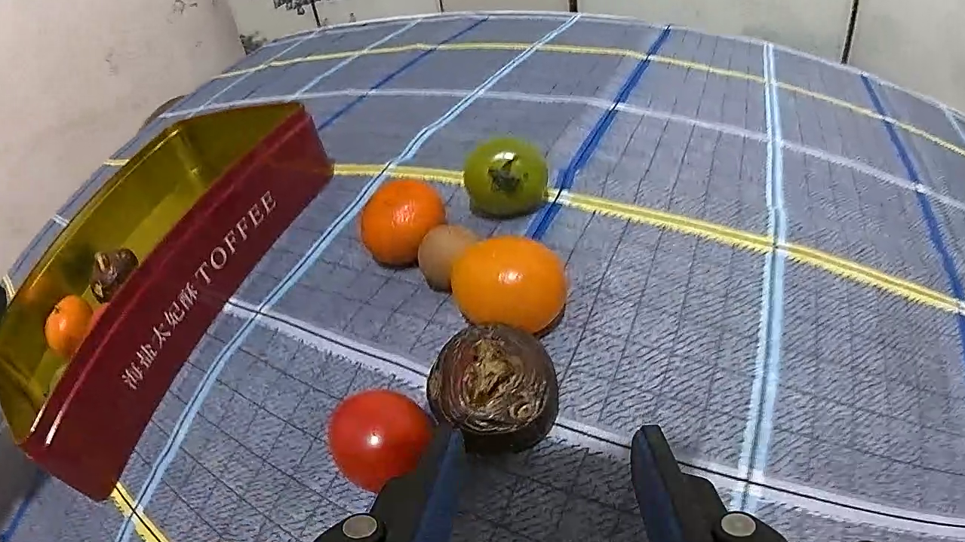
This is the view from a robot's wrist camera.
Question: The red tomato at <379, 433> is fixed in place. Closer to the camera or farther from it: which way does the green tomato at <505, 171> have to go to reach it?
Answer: closer

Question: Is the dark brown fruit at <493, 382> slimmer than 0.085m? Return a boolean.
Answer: true

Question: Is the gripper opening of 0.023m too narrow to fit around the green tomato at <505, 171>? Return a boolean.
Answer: true

